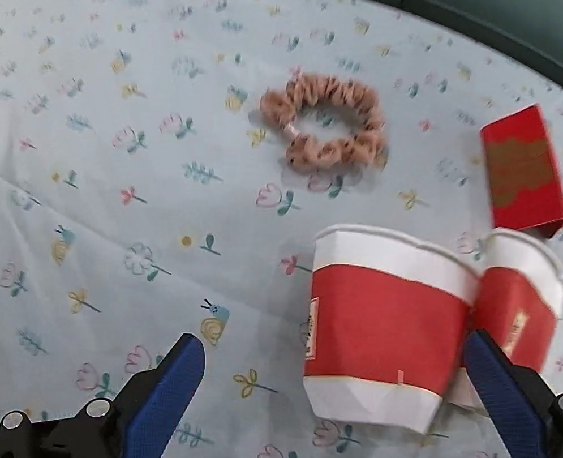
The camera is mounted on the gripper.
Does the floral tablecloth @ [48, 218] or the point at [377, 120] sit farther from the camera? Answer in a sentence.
Of the two, the floral tablecloth @ [48, 218] and the point at [377, 120], the farther is the point at [377, 120].
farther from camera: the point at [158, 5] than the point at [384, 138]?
Yep
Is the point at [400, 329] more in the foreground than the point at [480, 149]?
Yep
